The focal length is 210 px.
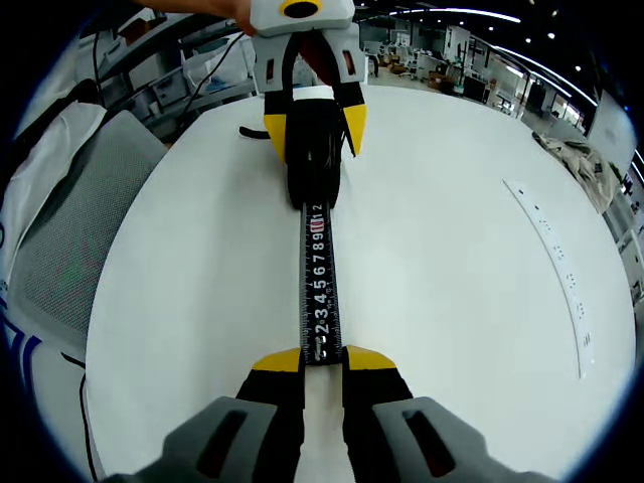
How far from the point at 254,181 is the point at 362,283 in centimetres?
16.2

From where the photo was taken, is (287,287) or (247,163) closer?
(287,287)

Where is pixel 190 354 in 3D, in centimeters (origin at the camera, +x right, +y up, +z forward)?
(-10.1, -8.0, 12.2)

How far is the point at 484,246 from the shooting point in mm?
160

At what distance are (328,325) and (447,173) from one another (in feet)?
0.73

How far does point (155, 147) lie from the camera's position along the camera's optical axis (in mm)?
307

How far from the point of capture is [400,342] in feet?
0.41

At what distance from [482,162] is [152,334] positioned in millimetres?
451

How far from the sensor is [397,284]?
14.7cm

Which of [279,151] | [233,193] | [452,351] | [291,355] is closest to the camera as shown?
[291,355]

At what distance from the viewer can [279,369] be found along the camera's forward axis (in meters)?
0.08

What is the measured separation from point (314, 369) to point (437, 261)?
12.3cm

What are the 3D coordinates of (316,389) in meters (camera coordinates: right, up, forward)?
(-0.006, -0.088, 0.111)

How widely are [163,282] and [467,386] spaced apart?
10.39 inches

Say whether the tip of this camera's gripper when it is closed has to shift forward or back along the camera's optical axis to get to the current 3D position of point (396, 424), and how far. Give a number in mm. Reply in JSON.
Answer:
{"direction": "back", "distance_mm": 80}

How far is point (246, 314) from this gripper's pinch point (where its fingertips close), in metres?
0.06

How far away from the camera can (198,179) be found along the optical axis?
0.24m

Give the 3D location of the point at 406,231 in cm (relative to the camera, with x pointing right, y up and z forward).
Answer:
(6.8, 1.4, 17.2)

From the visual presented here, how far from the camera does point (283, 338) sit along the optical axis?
130 millimetres

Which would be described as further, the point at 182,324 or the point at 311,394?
the point at 182,324

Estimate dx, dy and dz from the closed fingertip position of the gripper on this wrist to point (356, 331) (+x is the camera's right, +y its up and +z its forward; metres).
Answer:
(0.016, 0.007, 0.006)

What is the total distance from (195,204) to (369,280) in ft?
0.67

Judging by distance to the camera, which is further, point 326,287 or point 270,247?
point 270,247

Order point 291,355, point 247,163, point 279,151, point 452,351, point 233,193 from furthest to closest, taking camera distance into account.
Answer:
point 247,163, point 233,193, point 279,151, point 452,351, point 291,355

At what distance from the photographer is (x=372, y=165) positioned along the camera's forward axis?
0.23 metres

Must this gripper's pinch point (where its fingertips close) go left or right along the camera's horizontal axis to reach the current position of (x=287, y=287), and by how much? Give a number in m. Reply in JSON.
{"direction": "left", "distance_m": 0.032}

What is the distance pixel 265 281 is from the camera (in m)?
0.15
